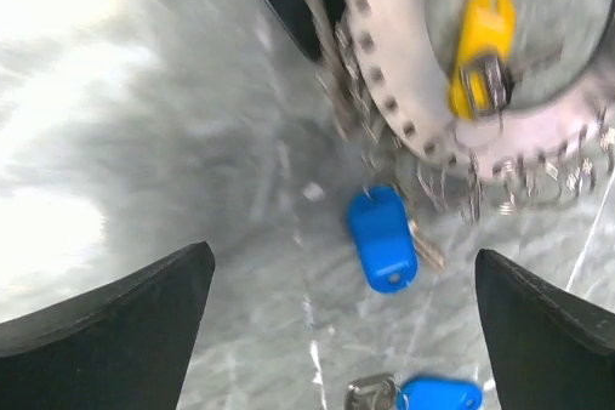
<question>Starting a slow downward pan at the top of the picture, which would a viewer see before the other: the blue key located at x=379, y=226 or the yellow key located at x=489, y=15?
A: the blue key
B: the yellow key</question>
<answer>B</answer>
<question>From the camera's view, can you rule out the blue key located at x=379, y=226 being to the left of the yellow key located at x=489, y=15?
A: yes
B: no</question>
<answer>B</answer>
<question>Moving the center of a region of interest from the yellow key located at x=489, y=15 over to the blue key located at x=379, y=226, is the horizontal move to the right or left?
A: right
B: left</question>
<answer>B</answer>
